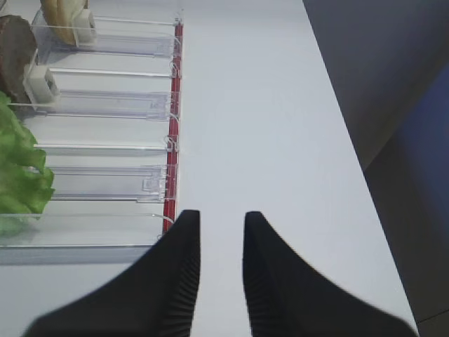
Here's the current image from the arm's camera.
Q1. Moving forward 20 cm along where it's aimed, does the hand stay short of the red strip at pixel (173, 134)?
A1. yes

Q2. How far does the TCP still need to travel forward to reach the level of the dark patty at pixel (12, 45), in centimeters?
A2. 22.4

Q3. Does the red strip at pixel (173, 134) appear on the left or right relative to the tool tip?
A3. left

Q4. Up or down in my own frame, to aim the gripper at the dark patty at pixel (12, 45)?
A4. up

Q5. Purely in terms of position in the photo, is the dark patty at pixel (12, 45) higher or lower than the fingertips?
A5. higher

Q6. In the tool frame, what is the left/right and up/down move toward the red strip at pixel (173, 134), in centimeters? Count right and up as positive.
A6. [-5.6, -4.5]

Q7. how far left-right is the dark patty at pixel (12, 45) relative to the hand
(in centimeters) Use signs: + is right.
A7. -19.1

